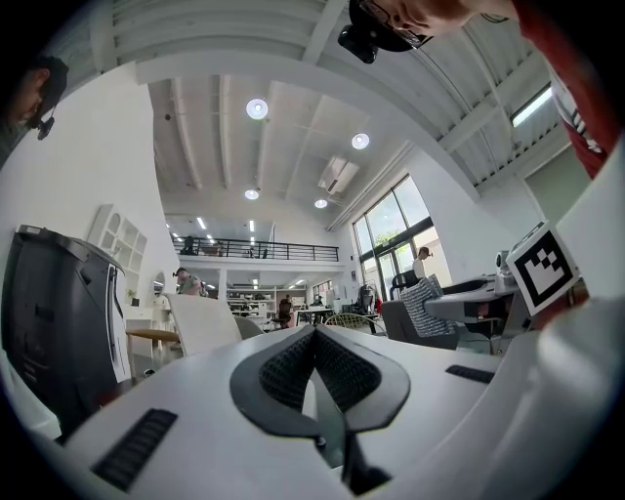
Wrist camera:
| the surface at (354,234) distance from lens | 580 centimetres |
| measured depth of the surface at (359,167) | 434 centimetres |
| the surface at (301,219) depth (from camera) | 596 centimetres |
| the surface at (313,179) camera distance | 484 centimetres |
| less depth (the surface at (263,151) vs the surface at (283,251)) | the surface at (263,151) |
